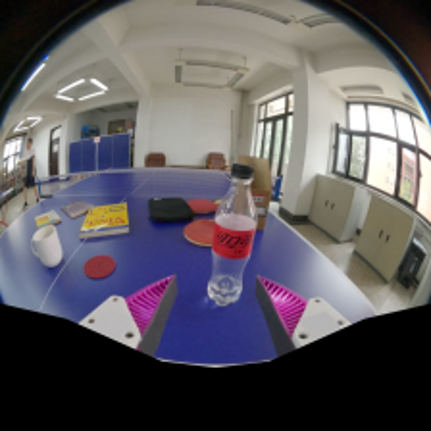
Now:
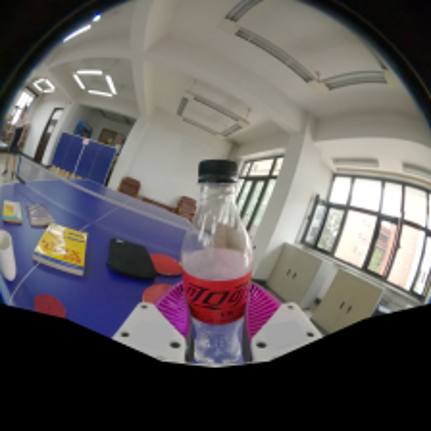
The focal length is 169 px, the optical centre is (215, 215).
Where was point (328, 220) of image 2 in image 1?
[353, 147]
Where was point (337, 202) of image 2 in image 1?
[358, 129]
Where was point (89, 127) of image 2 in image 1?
[94, 127]
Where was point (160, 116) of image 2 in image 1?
[160, 89]
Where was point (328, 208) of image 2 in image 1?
[350, 136]
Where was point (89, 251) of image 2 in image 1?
[131, 214]
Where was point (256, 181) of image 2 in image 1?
[276, 121]
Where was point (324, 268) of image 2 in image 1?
[358, 196]
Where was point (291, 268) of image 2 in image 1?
[328, 199]
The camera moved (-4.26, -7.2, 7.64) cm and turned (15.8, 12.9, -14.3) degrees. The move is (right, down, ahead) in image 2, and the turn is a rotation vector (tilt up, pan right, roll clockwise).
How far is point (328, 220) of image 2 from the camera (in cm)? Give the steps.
In image 1: (353, 147)
Lens distortion: too large to triangulate
Depth ~ 328.3 cm
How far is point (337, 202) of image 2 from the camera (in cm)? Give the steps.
In image 1: (358, 129)
Lens distortion: too large to triangulate
Depth ~ 315.1 cm
